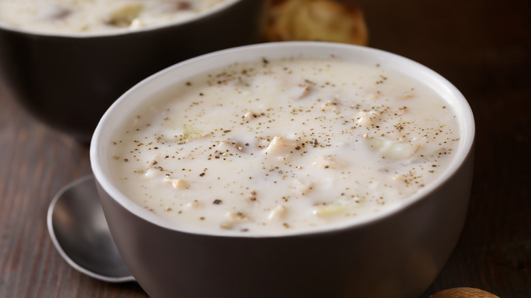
Whats the length of the creamy white soup located at (x=283, y=147) My estimate is 11.9cm.
Given the metal spoon located at (x=85, y=233) and the creamy white soup located at (x=283, y=147), return the one farther from the camera. The metal spoon sits farther back.
Could you work out the distance between the creamy white soup located at (x=283, y=147) and the metal spoon located at (x=85, y=233)? Close to 10.3cm.
